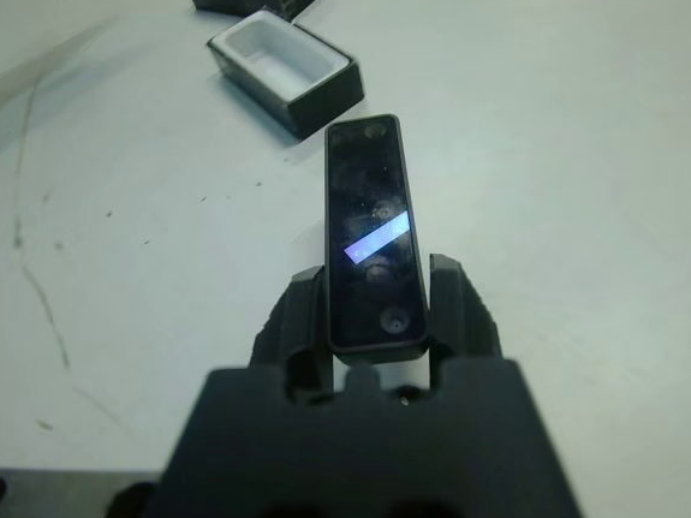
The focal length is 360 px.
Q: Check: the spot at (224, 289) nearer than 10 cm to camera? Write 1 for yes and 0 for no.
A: 0
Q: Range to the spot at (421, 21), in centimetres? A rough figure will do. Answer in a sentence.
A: Along the camera's viewing axis, the spot at (421, 21) is 24 cm out.
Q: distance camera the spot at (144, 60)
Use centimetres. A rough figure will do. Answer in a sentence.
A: The distance from the camera to the spot at (144, 60) is 30 cm.
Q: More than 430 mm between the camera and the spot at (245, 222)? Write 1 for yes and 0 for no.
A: 0
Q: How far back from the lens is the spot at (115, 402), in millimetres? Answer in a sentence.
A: In camera coordinates, the spot at (115, 402) has a depth of 150 mm.
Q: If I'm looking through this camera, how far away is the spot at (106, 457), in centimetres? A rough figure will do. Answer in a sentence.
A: The estimated depth of the spot at (106, 457) from the camera is 14 cm.
